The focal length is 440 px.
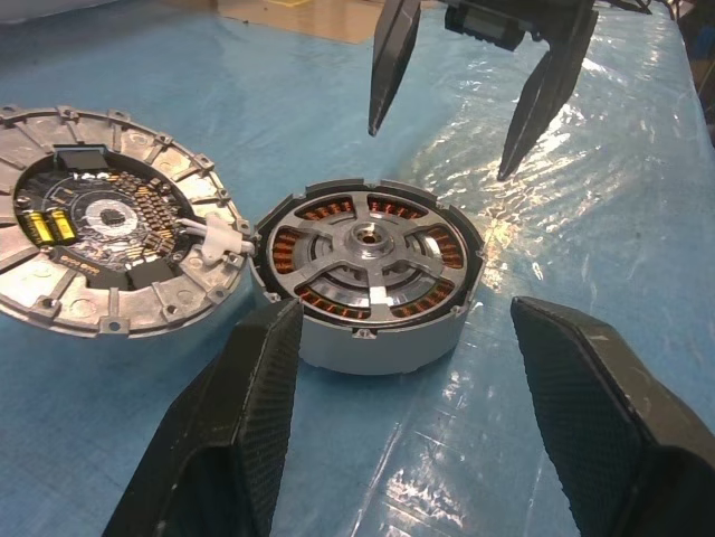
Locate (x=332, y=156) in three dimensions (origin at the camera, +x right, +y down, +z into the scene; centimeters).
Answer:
(-2.0, -8.3, 31.0)

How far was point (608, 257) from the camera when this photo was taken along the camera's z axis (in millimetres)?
235

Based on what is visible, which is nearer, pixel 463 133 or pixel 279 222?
pixel 279 222

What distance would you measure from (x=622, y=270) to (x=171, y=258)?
0.715 ft

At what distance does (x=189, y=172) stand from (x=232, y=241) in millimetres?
35

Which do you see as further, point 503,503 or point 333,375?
point 333,375

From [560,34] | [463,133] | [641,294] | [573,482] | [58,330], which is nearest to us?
[573,482]

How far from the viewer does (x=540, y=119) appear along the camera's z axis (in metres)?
0.18

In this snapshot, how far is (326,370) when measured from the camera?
0.18 metres

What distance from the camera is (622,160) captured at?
0.32 metres

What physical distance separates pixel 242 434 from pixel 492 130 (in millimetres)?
337

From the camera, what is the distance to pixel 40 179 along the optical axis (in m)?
0.14

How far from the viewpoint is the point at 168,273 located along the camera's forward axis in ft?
0.48

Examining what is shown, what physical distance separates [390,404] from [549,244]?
0.14 meters

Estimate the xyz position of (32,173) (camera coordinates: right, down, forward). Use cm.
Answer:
(-10.8, -3.3, 14.0)

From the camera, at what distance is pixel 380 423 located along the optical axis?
16.1cm

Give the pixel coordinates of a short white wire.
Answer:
(192, 225)

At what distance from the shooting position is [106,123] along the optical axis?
15.9cm
